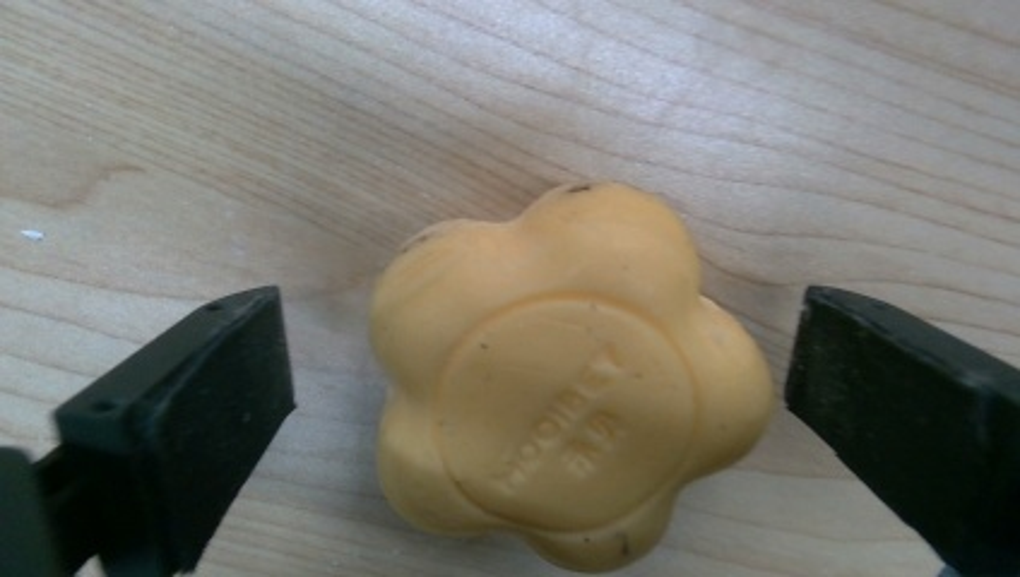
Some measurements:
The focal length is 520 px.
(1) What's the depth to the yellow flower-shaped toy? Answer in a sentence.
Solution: The yellow flower-shaped toy lies at roughly 2.8 inches from the camera.
